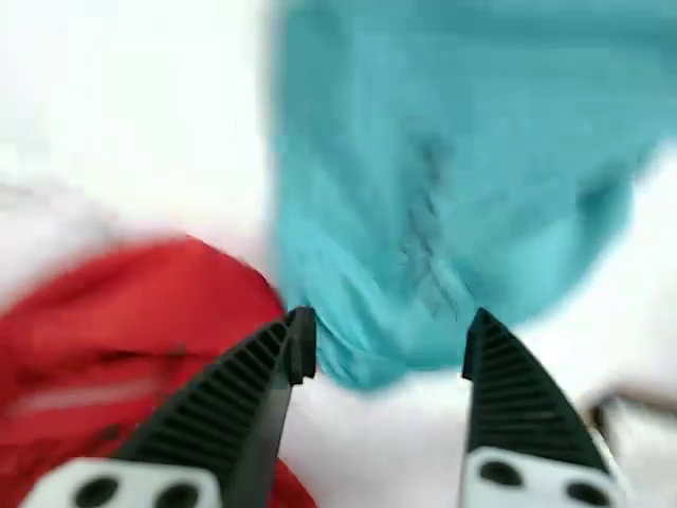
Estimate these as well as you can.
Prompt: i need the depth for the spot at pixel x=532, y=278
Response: roughly 0.218 meters

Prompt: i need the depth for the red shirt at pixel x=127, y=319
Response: roughly 0.177 meters

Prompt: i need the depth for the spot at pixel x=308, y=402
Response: roughly 0.260 meters

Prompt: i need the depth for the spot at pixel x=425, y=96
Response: roughly 0.195 meters

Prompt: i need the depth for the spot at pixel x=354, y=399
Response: roughly 0.256 meters

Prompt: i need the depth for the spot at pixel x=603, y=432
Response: roughly 0.249 meters

